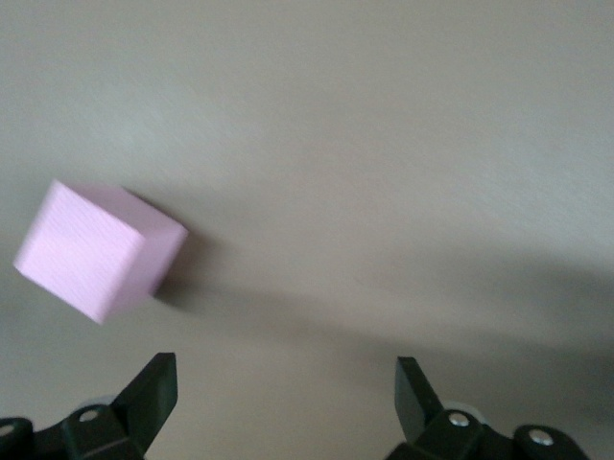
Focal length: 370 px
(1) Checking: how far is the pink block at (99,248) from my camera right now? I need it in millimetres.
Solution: 213 millimetres
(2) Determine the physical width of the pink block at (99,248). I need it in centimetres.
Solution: 8.8 centimetres
